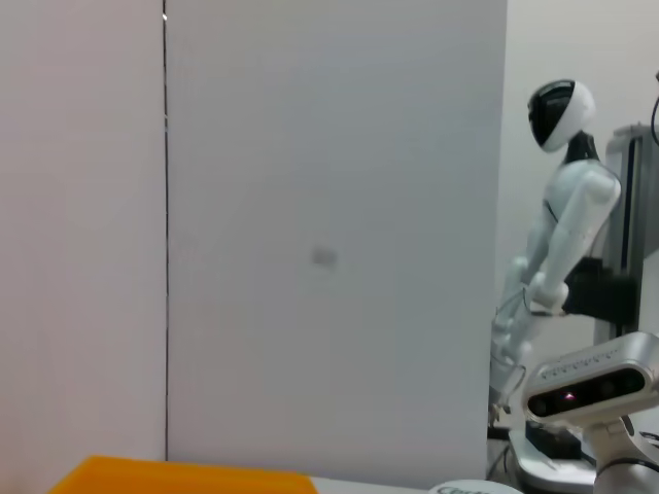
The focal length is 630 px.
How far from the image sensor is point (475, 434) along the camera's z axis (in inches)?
30.25

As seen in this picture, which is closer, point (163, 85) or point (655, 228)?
point (163, 85)

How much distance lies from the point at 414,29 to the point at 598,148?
1.72 meters

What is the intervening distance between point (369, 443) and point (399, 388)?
0.260 ft

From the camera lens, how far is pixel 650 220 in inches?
70.57

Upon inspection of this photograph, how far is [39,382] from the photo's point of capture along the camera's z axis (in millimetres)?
529

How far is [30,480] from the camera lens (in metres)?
0.52

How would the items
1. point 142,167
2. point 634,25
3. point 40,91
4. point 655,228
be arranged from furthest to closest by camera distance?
point 634,25 → point 655,228 → point 142,167 → point 40,91

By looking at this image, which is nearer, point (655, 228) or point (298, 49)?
point (298, 49)

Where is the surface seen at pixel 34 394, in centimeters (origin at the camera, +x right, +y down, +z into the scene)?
(-23.7, 11.9, 52.2)

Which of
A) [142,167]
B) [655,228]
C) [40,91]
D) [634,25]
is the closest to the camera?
[40,91]

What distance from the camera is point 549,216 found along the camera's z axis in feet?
6.23

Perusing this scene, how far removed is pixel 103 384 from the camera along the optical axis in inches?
25.15

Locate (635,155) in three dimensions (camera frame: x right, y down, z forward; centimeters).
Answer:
(89.9, -27.0, 182.0)

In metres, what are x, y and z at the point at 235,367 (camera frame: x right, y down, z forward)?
(-0.109, 0.149, 0.789)

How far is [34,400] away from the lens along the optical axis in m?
0.52

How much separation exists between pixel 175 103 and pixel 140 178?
0.12 metres

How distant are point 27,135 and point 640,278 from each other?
1.75 metres

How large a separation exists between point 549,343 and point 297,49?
72.79 inches

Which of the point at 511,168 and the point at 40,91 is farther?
the point at 511,168

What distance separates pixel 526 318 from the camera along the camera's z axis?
1.76 metres

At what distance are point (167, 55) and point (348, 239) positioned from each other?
306mm

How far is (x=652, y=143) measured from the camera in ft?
5.84
